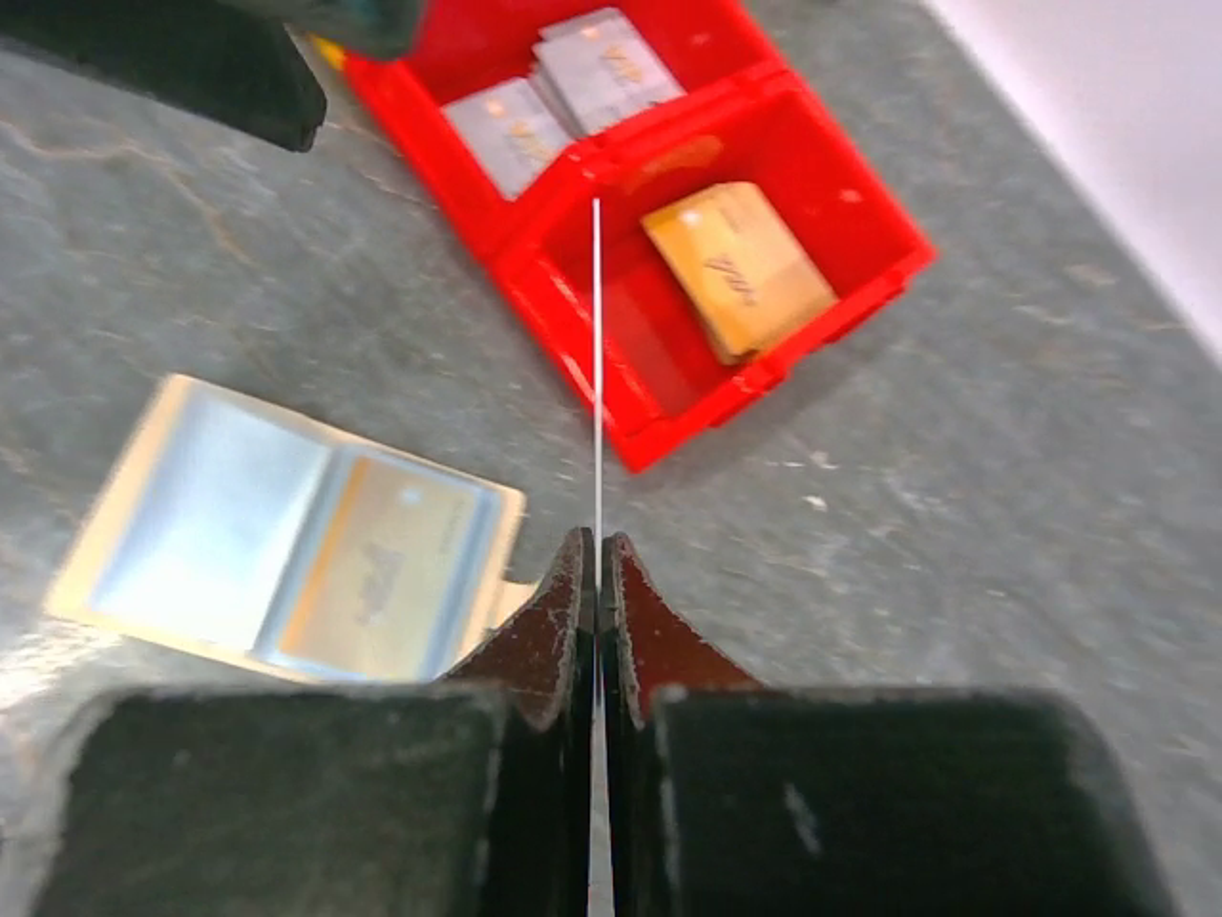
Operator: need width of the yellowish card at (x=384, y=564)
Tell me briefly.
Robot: Close to 5.6 centimeters.
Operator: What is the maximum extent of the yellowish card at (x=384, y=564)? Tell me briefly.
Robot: Looks like 8.4 centimeters.
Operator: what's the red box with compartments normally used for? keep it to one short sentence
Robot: it's normally used for storing and sorting small items.
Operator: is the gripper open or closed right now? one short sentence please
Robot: it's closed, or very nearly, with its fingertips pinched around something very thin.
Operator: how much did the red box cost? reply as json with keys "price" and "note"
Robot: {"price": null, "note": "can't tell the price from a photo"}
